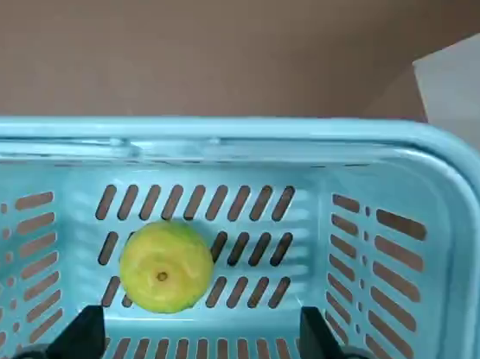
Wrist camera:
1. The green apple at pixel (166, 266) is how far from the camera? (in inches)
10.8
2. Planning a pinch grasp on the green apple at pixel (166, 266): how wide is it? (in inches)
3.1
